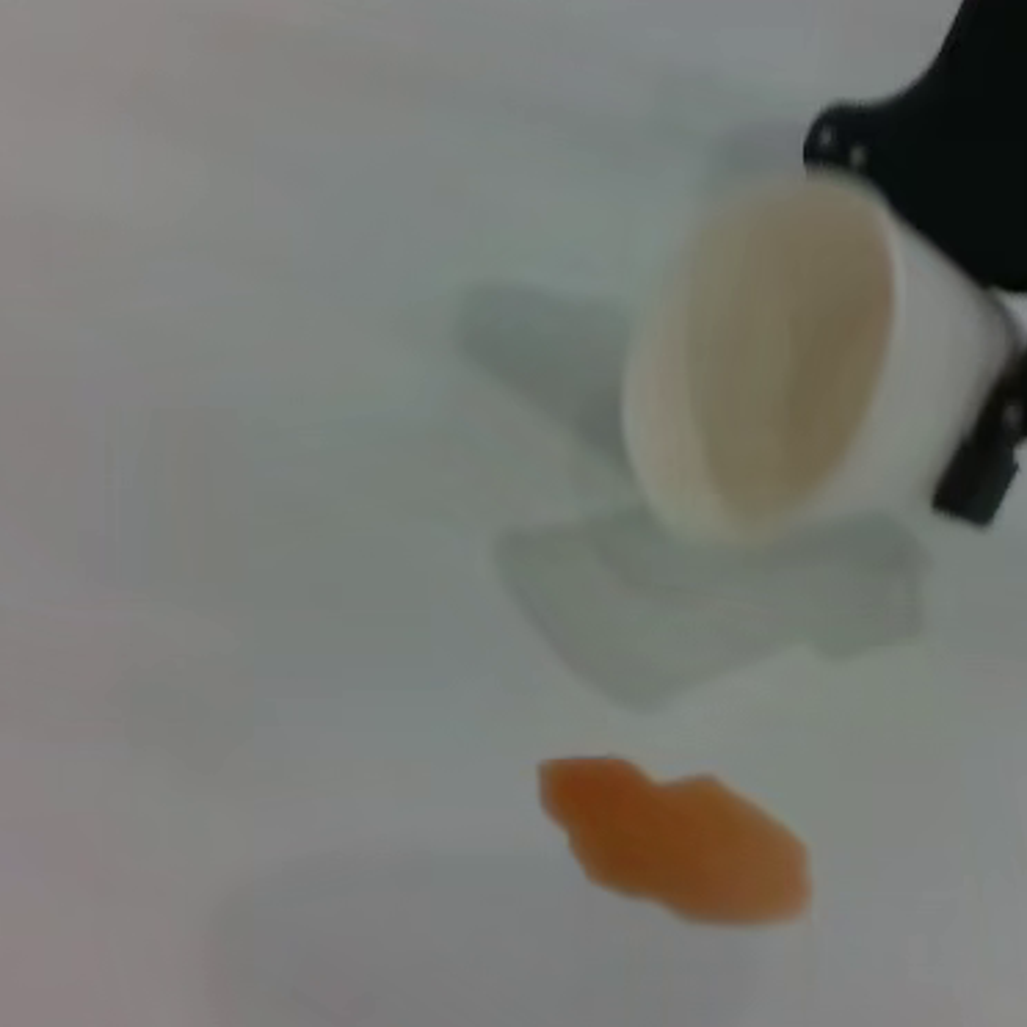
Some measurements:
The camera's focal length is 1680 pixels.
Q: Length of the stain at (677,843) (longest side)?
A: 0.057 m
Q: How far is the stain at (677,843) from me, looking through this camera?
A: 0.353 m
